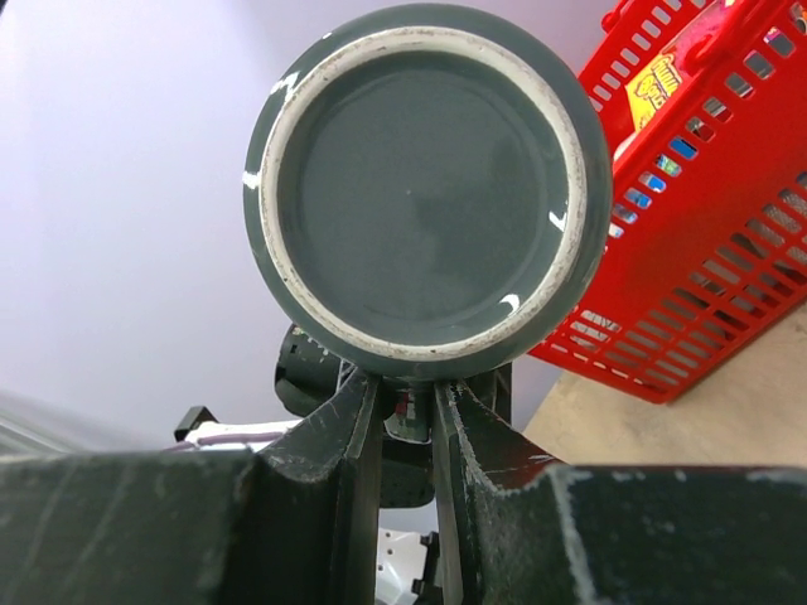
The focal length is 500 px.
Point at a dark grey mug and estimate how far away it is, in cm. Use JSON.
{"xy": [426, 175], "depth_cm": 10.7}
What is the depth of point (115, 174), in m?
0.686
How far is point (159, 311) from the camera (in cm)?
72.8
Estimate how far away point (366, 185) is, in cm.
10.8
